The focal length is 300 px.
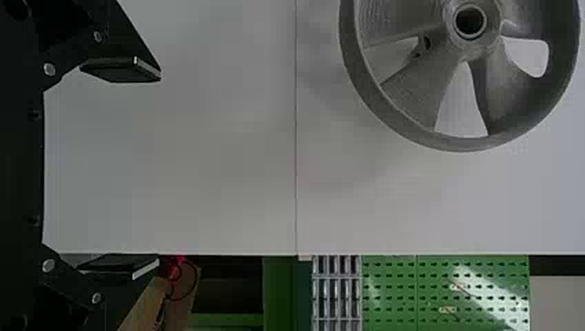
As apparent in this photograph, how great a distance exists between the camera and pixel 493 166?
442 mm

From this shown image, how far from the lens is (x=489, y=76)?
0.355 meters

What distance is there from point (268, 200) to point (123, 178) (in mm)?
222

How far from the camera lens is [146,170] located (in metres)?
0.448

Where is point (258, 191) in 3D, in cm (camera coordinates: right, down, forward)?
(-5.3, 3.4, 44.5)

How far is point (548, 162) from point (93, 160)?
687 millimetres

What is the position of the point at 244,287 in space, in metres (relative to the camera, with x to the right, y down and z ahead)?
(-0.217, 0.529, 1.317)

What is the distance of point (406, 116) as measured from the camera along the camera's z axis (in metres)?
0.313

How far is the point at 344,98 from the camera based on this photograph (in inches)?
17.56

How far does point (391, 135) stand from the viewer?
444 millimetres

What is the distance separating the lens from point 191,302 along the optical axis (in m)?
0.909

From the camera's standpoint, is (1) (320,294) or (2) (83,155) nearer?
(2) (83,155)

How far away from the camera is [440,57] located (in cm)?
33.2

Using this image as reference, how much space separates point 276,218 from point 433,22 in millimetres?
319

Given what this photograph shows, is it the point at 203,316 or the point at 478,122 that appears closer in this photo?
the point at 478,122

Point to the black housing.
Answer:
(21, 173)

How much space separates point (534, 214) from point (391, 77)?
1.030ft

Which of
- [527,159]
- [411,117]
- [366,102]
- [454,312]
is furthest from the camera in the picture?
[454,312]
